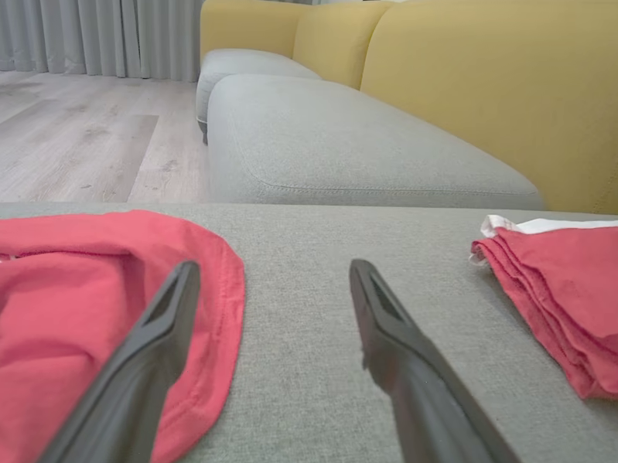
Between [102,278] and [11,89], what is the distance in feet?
9.77

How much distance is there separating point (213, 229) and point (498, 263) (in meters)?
0.22

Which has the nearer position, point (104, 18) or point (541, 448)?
point (541, 448)

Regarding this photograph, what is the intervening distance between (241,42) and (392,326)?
9.486 ft

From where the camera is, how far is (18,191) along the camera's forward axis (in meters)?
1.11

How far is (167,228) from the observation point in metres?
0.23

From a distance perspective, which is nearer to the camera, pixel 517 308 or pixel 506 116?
pixel 517 308

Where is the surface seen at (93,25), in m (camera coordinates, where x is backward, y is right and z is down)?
(-2.907, -1.738, -1.670)

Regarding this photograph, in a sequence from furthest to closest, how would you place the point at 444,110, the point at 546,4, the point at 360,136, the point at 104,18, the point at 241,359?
the point at 104,18 > the point at 444,110 > the point at 546,4 > the point at 360,136 > the point at 241,359

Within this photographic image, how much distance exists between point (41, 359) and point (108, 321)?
0.03m

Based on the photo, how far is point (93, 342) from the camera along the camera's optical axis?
14.0 cm

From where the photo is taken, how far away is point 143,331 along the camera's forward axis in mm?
71

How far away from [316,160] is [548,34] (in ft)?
1.81

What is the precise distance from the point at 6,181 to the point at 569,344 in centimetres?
149.7

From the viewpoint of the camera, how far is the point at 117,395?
59mm

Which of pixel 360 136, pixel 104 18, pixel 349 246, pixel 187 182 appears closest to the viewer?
pixel 349 246

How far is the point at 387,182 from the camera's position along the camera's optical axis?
1.976 feet

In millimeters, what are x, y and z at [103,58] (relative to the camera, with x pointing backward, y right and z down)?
(-3030, -1719, -1458)

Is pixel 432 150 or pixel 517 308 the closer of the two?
pixel 517 308

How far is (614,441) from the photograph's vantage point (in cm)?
18.5

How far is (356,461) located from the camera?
0.519 feet

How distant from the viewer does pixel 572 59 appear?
71.3 cm

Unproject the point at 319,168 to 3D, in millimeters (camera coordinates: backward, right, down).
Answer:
(-595, 16, -99)
